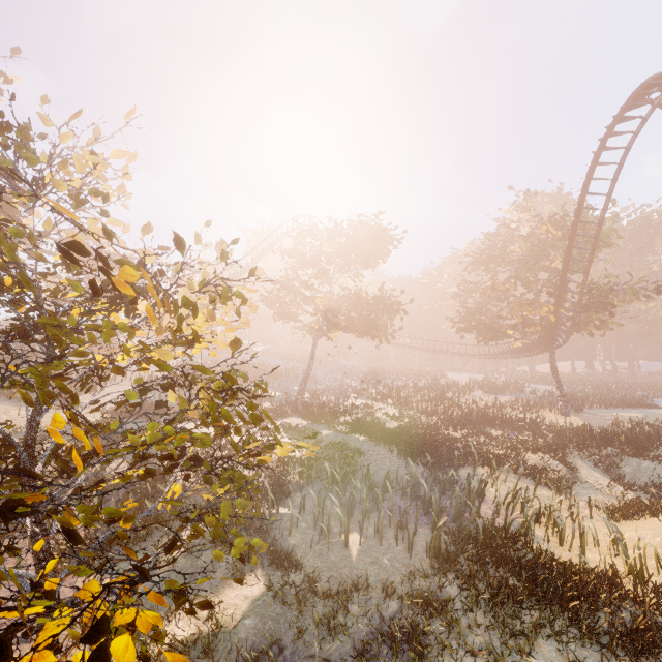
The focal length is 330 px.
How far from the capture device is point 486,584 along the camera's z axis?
6.73m

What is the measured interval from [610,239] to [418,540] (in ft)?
106

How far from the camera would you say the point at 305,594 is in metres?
6.88

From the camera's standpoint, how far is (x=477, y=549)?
340 inches

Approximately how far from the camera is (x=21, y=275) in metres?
2.21

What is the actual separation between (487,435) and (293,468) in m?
15.5

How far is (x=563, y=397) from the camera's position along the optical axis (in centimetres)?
3073

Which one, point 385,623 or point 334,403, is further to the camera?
point 334,403

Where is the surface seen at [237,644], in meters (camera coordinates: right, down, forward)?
(-1.62, 5.42, 5.72)

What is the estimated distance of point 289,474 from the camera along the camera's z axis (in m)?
12.9

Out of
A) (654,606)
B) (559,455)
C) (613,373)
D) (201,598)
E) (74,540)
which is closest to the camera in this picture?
(74,540)

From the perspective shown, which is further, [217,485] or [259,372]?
[259,372]

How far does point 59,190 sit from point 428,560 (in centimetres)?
1000

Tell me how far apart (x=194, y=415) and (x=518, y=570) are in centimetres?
871

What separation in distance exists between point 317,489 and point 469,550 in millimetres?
5381

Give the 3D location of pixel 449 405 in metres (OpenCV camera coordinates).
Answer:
(9.89, 6.26, 27.64)

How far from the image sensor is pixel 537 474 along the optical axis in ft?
52.1

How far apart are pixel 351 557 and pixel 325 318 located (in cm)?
1714

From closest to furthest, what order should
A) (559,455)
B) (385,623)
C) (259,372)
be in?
(385,623) < (559,455) < (259,372)

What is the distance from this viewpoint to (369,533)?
9234 millimetres

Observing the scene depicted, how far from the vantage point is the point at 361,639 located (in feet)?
19.0

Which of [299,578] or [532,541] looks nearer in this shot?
[299,578]

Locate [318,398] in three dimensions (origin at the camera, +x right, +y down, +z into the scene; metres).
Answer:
(-1.03, 5.41, 26.44)
